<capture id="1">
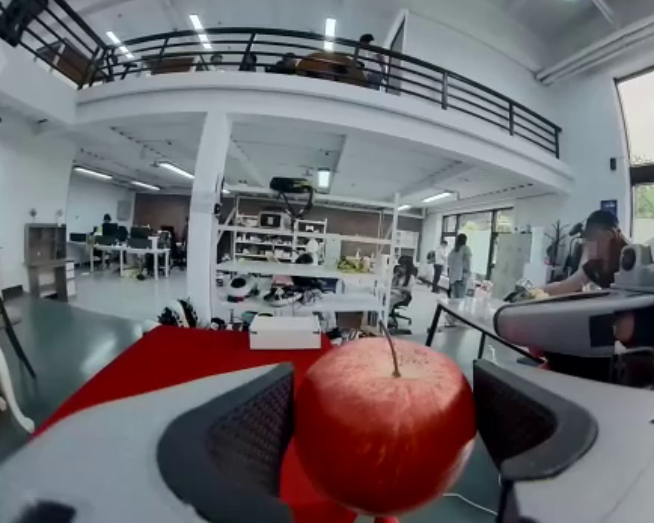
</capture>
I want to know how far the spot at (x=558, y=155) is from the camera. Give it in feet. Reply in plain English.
Close to 8 ft.
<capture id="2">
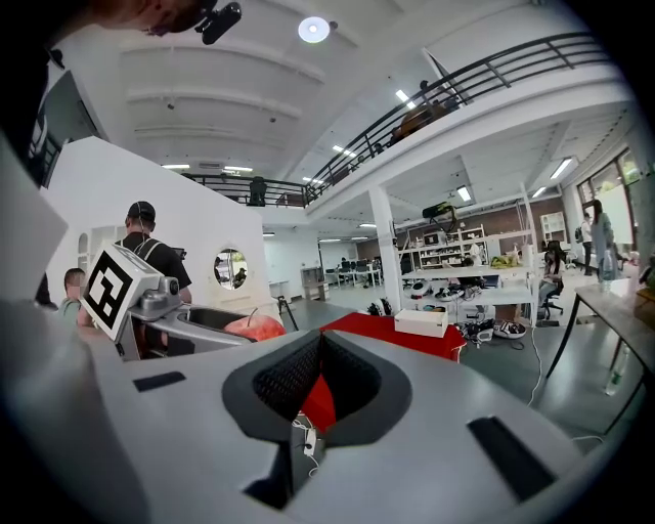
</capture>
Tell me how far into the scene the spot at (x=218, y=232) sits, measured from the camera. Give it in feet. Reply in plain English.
It's about 6 ft away.
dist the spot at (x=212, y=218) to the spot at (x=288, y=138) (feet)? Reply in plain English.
It's about 16 ft.
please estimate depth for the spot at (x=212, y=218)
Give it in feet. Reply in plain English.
That's 6 ft.
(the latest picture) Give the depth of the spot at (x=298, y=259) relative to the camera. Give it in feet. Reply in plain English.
About 18 ft.
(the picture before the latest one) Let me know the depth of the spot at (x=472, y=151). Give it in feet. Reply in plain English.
8 ft from the camera.
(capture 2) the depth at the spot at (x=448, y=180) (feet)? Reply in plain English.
About 9 ft.
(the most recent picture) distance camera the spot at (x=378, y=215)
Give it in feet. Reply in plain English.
I'd estimate 8 ft.
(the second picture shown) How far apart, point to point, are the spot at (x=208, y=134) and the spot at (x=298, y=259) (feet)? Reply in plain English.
~18 ft
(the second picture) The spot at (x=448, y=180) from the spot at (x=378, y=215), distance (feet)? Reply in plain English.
About 7 ft, straight-line.
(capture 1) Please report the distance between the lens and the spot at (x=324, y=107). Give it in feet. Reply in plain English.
7 ft or so.
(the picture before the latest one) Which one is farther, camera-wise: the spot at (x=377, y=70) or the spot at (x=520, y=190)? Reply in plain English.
The spot at (x=520, y=190) is farther.
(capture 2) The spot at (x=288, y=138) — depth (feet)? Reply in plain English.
The spot at (x=288, y=138) sits about 15 ft away.
